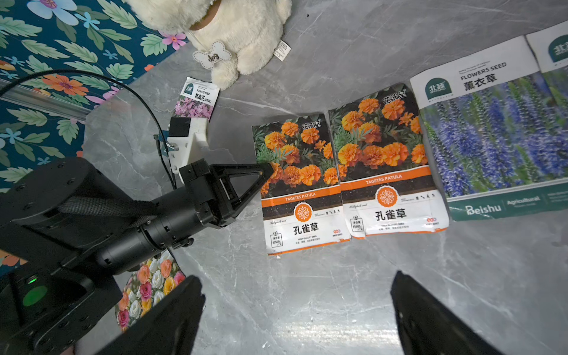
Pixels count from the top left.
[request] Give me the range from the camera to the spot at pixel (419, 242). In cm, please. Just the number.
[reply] 22.5
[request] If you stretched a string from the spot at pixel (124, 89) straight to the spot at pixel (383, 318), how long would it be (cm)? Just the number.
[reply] 79.2
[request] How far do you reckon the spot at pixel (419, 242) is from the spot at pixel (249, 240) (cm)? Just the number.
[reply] 23.6
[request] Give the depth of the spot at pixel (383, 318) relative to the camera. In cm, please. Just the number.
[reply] 22.9
